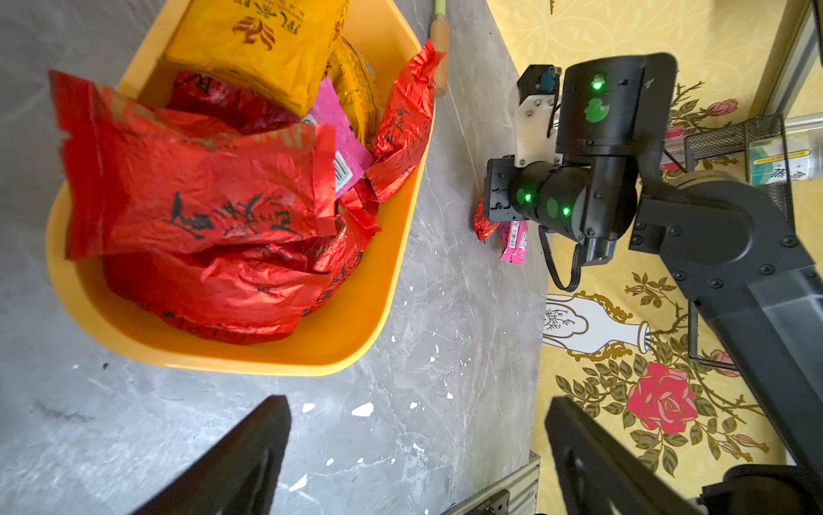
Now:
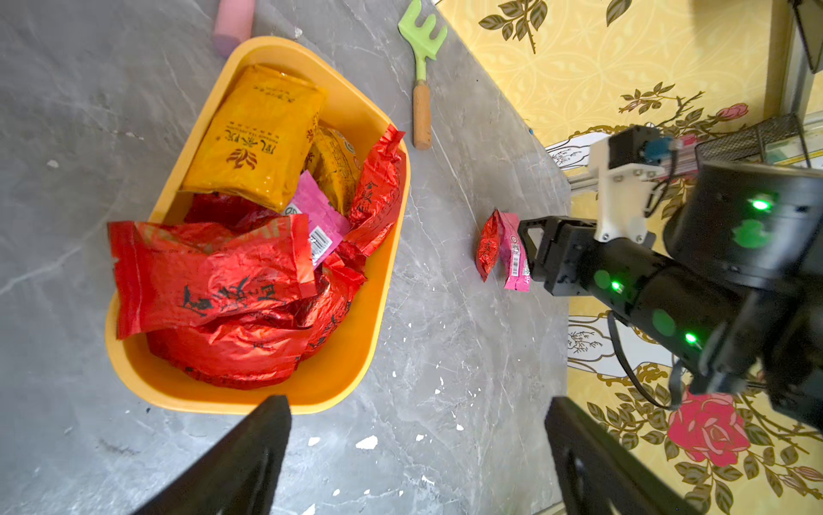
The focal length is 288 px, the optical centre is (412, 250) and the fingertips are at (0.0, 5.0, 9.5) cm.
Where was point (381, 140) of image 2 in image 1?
[415, 59]
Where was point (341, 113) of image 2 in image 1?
[362, 25]
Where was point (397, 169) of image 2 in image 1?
[431, 98]
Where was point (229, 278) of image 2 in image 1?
[237, 191]
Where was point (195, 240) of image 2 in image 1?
[187, 132]
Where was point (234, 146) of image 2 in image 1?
[244, 11]
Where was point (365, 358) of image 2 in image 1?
[378, 320]
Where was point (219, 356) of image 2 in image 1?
[212, 300]
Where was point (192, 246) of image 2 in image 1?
[186, 136]
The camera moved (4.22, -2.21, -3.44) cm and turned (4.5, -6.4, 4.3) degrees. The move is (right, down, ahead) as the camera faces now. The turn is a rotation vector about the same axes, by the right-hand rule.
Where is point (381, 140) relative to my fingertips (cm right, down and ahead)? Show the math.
In image 1: (415, 59)
Lens distortion: small
With the camera's turn undone = (415, 59) rotated by (-4.5, 6.4, -4.3) degrees = (433, 88)
Disparity in x = 433 - 381 = 52 px
Pixels from centre = 433 - 412 = 21 px
Depth = (focal length * move right - pixels from centre * move ahead) / disparity = (288 * 4.22 - 21 * (-3.44)) / 52 = (1215.36 - (-72.24)) / 52 = 1287.6 / 52 = 24.8 cm
Right of the camera: about -2.7 cm
Down from the camera: about -8.9 cm
Offset = (right, down, depth) - fingertips = (-2.7, -8.9, 24.8) - (0.0, 5.0, 9.5) = (-2.7, -13.9, 15.3) cm
Between the fingers? no
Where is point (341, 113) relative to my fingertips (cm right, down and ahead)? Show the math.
In image 1: (362, 25)
Lens distortion: small
With the camera's turn undone = (362, 25) rotated by (-4.5, 6.4, -4.3) degrees = (382, 65)
Disparity in y = 65 - 113 = -48 px
Pixels from centre = 65 - 250 = -185 px
Depth = (focal length * move down - pixels from centre * move ahead) / disparity = (288 * (-2.21) - (-185) * (-3.44)) / (-48) = (-636.48 - 636.4) / (-48) = -1272.88 / (-48) = 26.5 cm
Right of the camera: about -6.5 cm
Down from the camera: about -11.7 cm
Offset = (right, down, depth) - fingertips = (-6.5, -11.7, 26.5) - (0.0, 5.0, 9.5) = (-6.5, -16.7, 17.0) cm
Between the fingers? no
